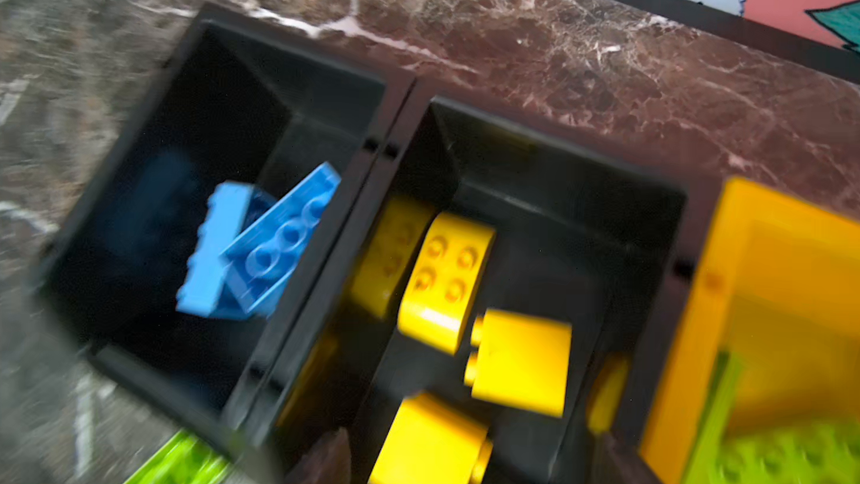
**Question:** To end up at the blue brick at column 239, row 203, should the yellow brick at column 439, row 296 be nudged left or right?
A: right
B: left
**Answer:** B

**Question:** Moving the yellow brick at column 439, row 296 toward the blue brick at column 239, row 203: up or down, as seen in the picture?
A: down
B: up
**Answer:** B

